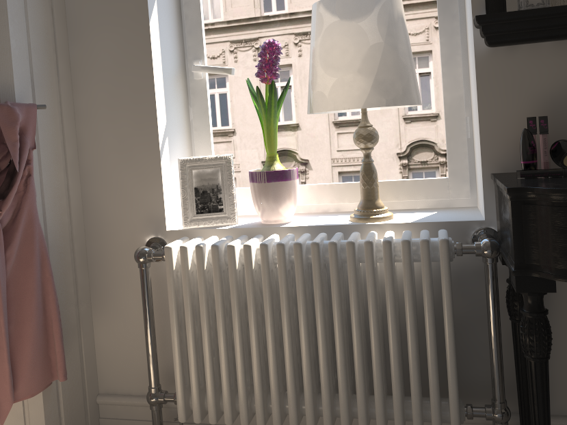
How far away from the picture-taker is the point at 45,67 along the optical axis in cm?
178

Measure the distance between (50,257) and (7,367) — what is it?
32 centimetres

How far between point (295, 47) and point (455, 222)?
30.5 inches

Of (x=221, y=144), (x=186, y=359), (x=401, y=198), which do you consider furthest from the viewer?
(x=221, y=144)

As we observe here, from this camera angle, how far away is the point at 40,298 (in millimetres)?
1709

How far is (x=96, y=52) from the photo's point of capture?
1874mm

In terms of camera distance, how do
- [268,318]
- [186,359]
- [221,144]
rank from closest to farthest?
[268,318] → [186,359] → [221,144]

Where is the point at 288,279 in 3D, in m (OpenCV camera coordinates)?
(0.01, 0.18, 1.68)

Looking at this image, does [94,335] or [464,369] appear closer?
[464,369]

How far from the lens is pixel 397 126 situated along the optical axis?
1.94m

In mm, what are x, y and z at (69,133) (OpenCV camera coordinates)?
(-683, -251, 1894)

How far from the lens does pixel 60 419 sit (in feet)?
6.08

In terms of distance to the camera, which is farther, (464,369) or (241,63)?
(241,63)

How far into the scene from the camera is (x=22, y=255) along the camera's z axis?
5.52 ft

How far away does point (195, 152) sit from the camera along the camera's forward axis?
210 cm

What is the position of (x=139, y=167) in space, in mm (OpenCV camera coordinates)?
(-455, -142, 1897)

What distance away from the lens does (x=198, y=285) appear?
5.68ft

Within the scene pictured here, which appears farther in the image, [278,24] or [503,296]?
[278,24]

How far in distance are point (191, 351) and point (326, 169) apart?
2.36 feet

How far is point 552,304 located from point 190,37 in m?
1.40

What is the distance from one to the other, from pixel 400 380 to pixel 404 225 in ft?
1.35

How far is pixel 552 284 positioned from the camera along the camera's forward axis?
133cm

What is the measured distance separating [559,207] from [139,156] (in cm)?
121
